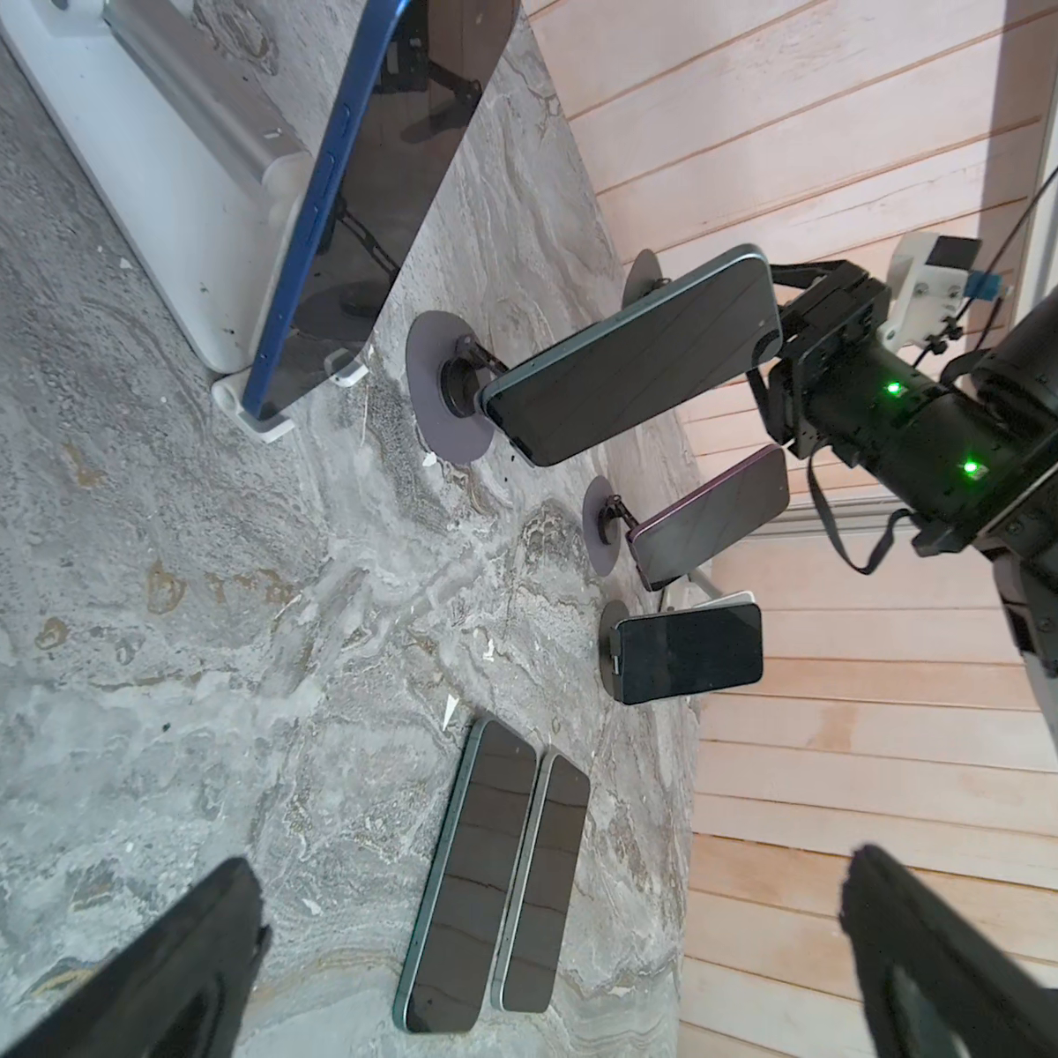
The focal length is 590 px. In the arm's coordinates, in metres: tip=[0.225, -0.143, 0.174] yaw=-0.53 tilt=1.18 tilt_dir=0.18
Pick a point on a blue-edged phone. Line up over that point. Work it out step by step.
Blue-edged phone: pixel (429, 46)
Going straight down, the gripper lands at: (34, 792)
Offset right in the picture ≈ 0.008 m
Offset up in the picture ≈ 0.176 m
Picture right, in the arm's axes = (cos(yaw), sin(yaw)) = (cos(-0.53), sin(-0.53)) = (0.863, -0.506)
Picture up, in the arm's axes = (-sin(yaw), cos(yaw)) = (0.506, 0.863)
Move = offset right × picture right + offset up × picture up = 0.008 × (0.863, -0.506) + 0.176 × (0.506, 0.863) = (0.096, 0.148) m
New position = tip + move = (0.225, -0.143) + (0.096, 0.148) = (0.321, 0.005) m
Distance to move = √(0.096² + 0.148²) = 0.176 m
Lined up before moving (within 0.02 m)? 0.176 ≥ 0.02, so no
